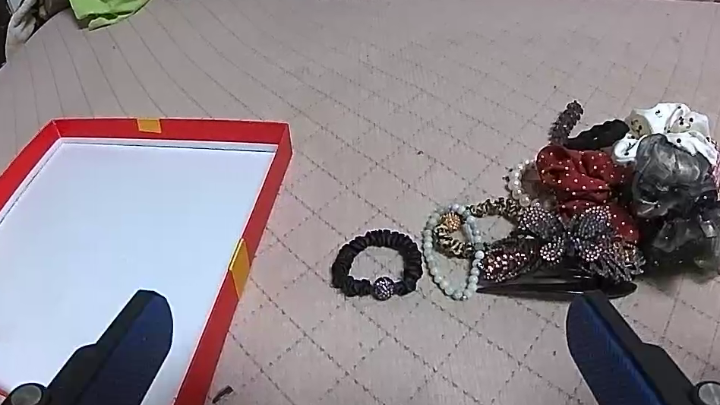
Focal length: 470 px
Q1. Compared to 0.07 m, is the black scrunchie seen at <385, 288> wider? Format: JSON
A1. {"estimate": false}

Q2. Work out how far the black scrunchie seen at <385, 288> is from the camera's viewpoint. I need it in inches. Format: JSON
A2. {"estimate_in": 10.5}

